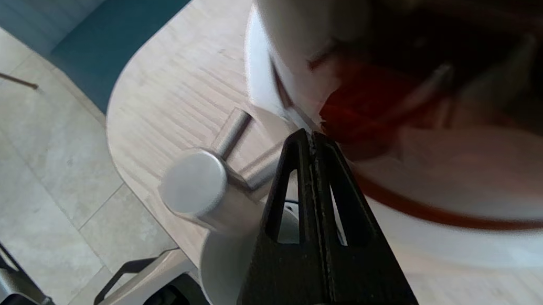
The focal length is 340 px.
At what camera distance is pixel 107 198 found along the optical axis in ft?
4.39

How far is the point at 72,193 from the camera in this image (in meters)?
1.39

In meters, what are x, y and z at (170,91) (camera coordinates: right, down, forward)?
(-0.140, -0.085, 0.470)

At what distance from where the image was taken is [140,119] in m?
0.46

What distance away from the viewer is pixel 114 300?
0.90 meters

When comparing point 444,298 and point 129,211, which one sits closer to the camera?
point 444,298

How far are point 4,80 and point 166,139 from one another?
5.828ft

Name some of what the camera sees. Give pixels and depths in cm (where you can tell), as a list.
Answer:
- tap (197,189)
- cup (223,276): 21.8 cm

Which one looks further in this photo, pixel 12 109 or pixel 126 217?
pixel 12 109

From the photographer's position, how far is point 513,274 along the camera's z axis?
1.018ft

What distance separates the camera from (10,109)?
5.341 ft

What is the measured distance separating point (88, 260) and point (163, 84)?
107.9cm

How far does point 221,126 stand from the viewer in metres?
0.43

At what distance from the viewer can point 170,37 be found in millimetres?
503

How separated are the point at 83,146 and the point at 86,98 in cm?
24.2

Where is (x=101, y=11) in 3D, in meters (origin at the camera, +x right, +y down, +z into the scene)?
(-0.512, -0.426, 1.023)

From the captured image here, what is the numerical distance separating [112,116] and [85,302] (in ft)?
3.43
